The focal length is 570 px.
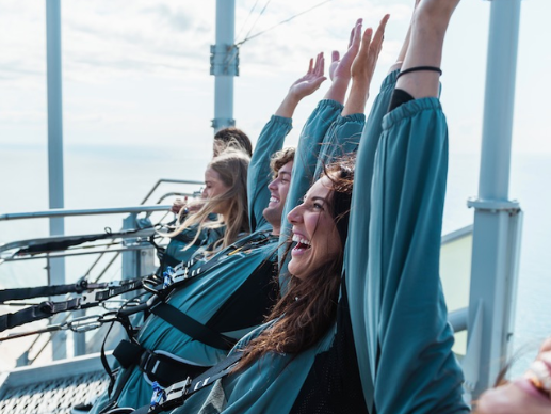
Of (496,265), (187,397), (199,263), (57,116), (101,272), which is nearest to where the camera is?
(187,397)

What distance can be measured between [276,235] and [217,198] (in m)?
0.53

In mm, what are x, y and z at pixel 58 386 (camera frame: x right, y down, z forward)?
(-868, 718, 2246)

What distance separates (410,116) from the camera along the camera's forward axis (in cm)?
70

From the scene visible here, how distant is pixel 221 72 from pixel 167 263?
151cm

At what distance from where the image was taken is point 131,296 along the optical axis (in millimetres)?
2595

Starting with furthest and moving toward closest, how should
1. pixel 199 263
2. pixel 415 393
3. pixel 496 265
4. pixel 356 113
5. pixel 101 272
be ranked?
pixel 101 272, pixel 496 265, pixel 199 263, pixel 356 113, pixel 415 393

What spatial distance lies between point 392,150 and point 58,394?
194cm

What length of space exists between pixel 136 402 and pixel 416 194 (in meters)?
0.98

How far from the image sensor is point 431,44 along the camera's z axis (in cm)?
73

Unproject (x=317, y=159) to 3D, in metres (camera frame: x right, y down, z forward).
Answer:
(0.10, -0.11, 1.35)

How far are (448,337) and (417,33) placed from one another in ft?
1.25

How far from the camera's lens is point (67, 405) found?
2.06 metres

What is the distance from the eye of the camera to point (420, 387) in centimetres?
66

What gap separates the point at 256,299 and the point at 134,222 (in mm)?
1413

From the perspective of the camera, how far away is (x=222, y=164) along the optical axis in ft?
6.84

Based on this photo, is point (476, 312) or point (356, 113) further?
point (476, 312)

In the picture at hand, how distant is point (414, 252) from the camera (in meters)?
0.67

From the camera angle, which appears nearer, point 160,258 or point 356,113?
point 356,113

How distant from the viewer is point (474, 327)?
2.13 metres

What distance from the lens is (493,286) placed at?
2113 mm

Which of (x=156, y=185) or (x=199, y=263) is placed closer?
(x=199, y=263)

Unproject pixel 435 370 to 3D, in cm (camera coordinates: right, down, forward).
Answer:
(18, 19, 67)
